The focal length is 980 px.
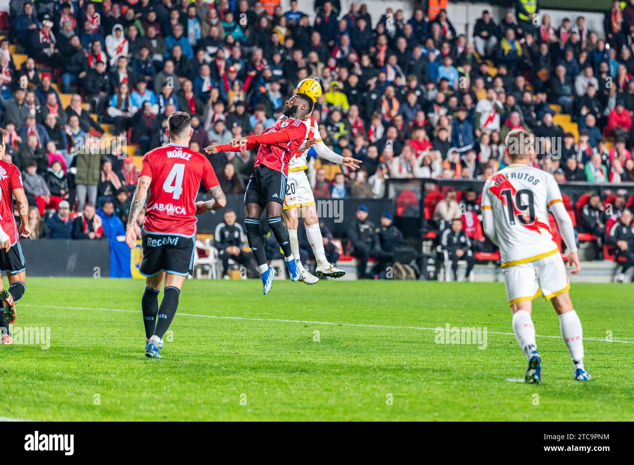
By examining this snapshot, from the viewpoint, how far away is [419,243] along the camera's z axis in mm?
24969

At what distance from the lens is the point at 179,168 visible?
882 centimetres

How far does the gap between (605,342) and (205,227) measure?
45.1 ft

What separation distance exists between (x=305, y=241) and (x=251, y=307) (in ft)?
27.6

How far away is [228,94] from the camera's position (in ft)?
84.9

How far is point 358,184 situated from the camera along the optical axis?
24625 mm

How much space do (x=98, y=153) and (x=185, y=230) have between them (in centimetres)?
1441

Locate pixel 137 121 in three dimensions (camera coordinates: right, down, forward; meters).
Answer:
(-4.34, -2.68, 23.61)

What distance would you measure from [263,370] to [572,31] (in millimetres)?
27594

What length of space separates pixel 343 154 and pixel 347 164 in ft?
37.5

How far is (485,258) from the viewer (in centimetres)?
2577

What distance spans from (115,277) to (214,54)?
6920mm

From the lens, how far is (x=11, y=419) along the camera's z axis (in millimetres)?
5922

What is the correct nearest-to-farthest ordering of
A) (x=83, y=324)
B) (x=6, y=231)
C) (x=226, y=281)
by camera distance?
(x=6, y=231) → (x=83, y=324) → (x=226, y=281)

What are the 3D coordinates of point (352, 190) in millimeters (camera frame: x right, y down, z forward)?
(905, -1053, 24641)

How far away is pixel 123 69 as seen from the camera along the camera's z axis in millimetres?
23953

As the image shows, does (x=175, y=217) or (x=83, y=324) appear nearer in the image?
(x=175, y=217)

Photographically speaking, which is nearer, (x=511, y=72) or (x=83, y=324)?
(x=83, y=324)

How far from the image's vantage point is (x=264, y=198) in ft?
39.8

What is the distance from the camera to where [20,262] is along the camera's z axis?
1054 cm

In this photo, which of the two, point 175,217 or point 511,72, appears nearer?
point 175,217
